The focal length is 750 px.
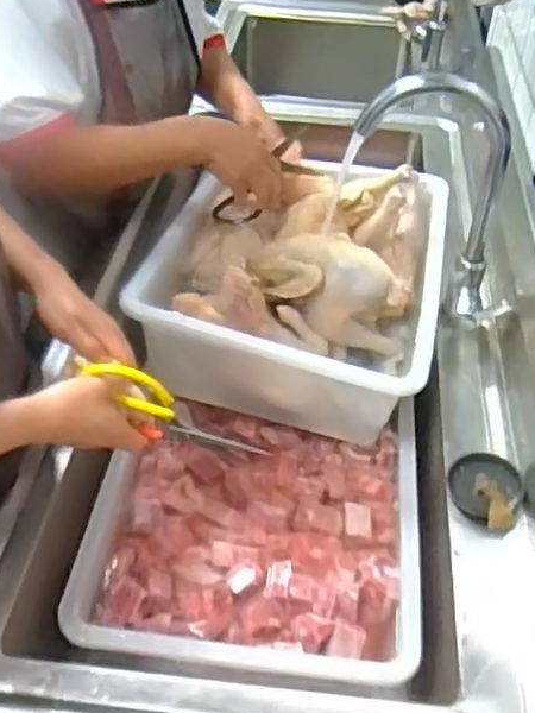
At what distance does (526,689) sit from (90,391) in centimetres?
45.8

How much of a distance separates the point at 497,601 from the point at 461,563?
4.8 centimetres

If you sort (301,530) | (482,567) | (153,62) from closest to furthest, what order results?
(482,567) < (301,530) < (153,62)

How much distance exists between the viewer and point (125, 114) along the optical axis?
3.255 ft

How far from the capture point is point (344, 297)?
89.9 centimetres

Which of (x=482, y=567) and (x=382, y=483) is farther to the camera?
(x=382, y=483)

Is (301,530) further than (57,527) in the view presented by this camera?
Yes

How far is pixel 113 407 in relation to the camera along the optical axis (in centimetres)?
71.6

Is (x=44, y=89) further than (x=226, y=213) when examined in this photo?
No

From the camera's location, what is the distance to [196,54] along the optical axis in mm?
1114

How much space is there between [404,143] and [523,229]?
1.515 ft

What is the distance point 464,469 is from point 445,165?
62.0cm

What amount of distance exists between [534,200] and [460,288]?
5.56 inches

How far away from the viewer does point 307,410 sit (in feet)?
3.000

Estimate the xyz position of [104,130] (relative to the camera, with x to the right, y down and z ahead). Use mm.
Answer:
(-195, -271, 905)

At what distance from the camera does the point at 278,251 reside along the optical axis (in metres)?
0.939

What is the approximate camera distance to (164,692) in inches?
24.46

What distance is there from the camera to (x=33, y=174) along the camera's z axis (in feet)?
3.099

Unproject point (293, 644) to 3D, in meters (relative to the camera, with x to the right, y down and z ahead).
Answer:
(0.027, 0.303, 0.789)

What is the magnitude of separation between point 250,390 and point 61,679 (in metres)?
0.395

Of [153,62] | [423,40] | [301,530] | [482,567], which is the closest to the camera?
[482,567]

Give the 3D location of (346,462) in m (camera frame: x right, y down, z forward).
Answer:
(0.101, 0.136, 0.957)

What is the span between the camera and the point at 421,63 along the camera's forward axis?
1.521 m
